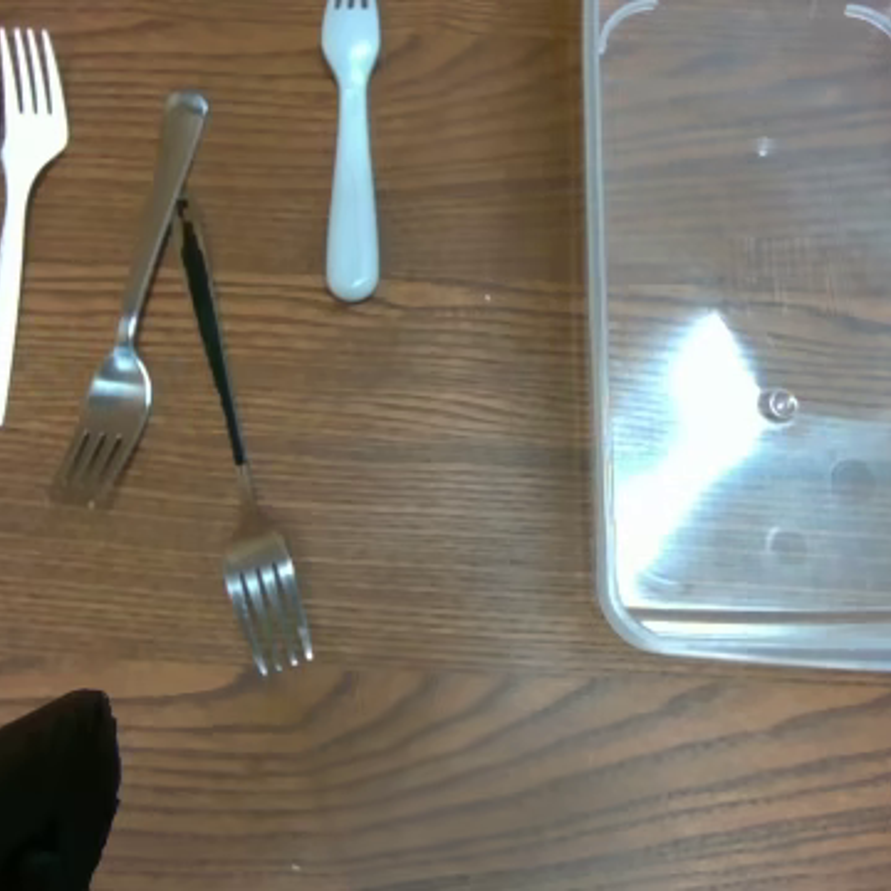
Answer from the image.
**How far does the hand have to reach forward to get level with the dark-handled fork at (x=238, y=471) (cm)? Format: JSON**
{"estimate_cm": 21.3}

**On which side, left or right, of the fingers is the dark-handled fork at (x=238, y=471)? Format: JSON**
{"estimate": "left"}

